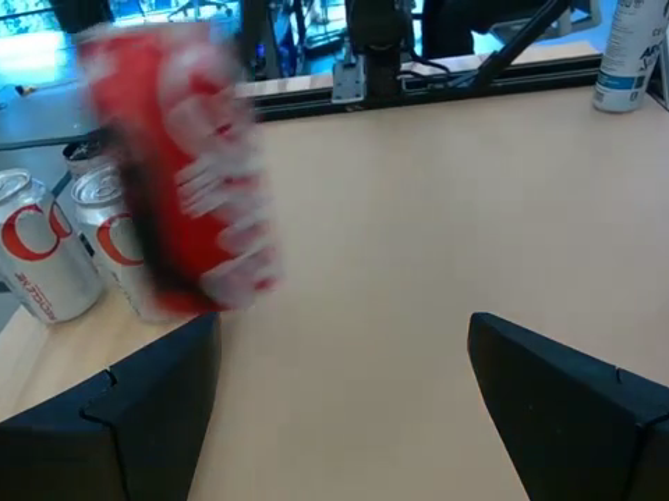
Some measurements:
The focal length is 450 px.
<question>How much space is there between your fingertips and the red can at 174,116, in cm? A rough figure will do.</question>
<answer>12 cm</answer>
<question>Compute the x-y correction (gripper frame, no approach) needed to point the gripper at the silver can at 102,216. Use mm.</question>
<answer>146 mm to the left, 24 mm down</answer>
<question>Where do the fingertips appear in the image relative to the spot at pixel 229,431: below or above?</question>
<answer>Above</answer>
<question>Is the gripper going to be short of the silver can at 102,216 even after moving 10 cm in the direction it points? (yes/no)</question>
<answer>Yes</answer>
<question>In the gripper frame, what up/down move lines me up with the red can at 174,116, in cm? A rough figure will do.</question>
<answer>5 cm up</answer>
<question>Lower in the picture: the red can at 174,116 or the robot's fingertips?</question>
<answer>The robot's fingertips</answer>
